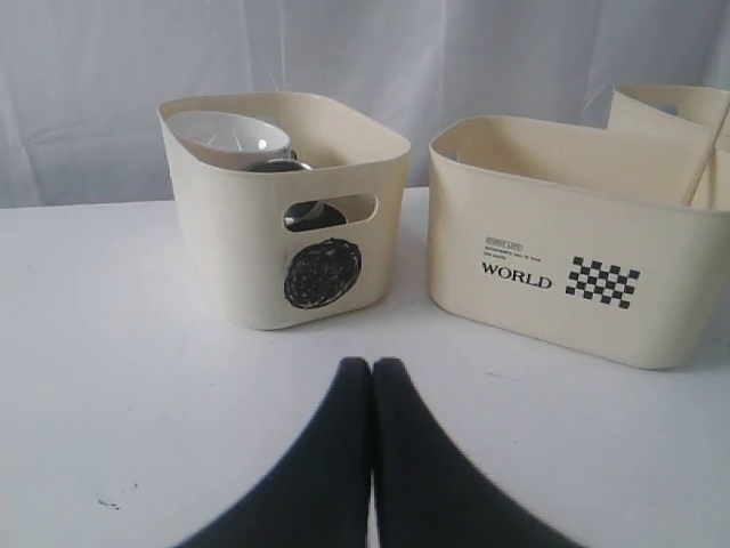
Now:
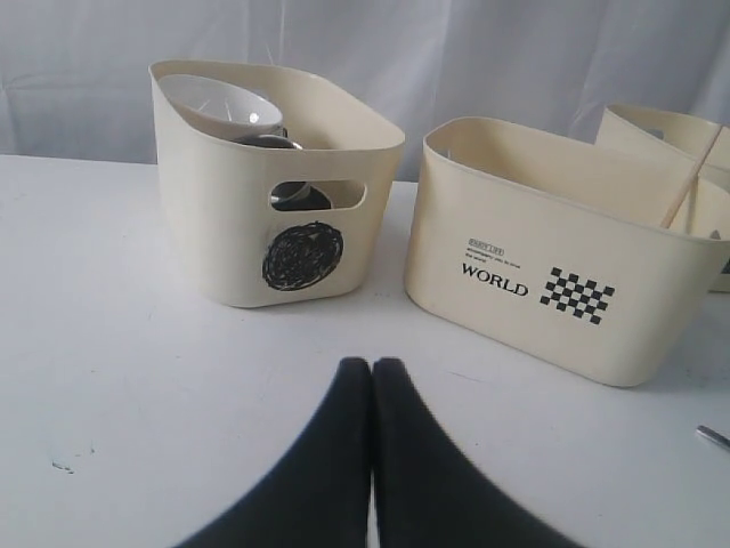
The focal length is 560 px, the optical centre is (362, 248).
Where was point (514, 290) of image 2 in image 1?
[538, 284]
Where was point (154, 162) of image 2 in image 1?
[172, 198]
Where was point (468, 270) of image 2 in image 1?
[488, 268]
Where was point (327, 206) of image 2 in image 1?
[342, 221]
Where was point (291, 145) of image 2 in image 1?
[299, 167]
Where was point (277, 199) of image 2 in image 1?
[292, 220]
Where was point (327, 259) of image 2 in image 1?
[347, 273]
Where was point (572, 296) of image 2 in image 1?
[597, 283]
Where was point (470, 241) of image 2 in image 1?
[487, 240]
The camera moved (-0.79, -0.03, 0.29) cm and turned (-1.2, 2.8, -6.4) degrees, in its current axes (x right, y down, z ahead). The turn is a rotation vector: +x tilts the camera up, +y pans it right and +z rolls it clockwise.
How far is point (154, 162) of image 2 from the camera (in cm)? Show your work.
Same point in image 1: (172, 198)
Lens distortion: small
With the camera's turn undone = (172, 198) rotated by (1.2, -2.8, 6.4) degrees = (148, 162)
Disparity in x = 148 − 154 = -6 px, too small to triangulate
Estimated depth ≈ 75.3 cm
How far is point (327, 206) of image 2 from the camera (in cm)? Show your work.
Same point in image 1: (342, 221)
Lens distortion: small
With the camera's turn undone = (342, 221) rotated by (1.2, -2.8, 6.4) degrees = (318, 206)
Disparity in x = 318 − 327 = -9 px, too small to triangulate
Estimated depth ≈ 46.2 cm
